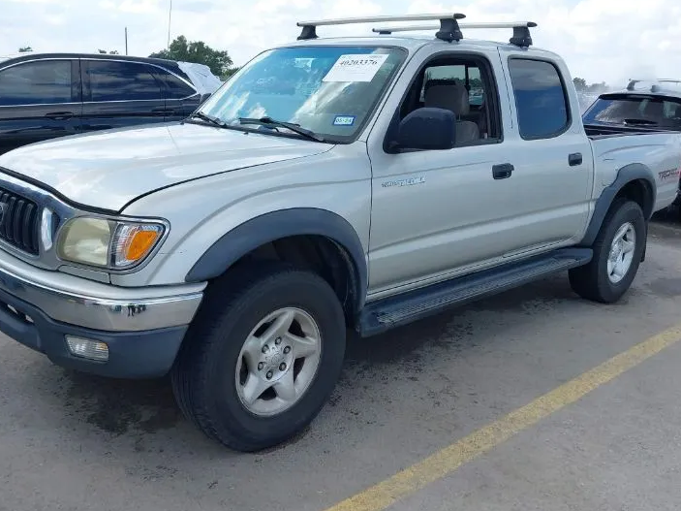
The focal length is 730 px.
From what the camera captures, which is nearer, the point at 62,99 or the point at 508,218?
the point at 508,218

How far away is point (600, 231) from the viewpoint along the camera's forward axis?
539 centimetres

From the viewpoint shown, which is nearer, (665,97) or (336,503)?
(336,503)

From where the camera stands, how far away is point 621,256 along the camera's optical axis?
5729 millimetres

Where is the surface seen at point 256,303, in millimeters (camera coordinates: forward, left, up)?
(2991, 345, -194)

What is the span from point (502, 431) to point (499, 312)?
186cm

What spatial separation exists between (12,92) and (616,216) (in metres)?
5.68

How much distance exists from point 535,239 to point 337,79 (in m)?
1.77

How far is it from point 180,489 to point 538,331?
2872 millimetres

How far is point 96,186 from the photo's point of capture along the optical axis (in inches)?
114

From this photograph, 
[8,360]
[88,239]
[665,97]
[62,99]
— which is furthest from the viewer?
[665,97]

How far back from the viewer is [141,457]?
3.15 metres

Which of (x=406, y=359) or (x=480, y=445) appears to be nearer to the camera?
(x=480, y=445)

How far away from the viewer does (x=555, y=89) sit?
16.4 feet

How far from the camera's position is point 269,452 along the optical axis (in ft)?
10.7

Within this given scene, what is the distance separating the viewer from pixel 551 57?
5051 millimetres

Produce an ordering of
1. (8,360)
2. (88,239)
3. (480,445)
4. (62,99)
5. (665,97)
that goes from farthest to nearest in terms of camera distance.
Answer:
(665,97) → (62,99) → (8,360) → (480,445) → (88,239)

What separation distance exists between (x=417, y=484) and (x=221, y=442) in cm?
84

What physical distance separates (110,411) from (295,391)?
0.93 m

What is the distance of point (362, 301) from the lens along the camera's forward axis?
361 centimetres

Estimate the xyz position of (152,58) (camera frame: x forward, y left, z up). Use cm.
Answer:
(814, 211, 221)

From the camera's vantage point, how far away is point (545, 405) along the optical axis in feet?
12.6

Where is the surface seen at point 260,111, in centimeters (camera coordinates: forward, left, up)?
(402, 44, 79)
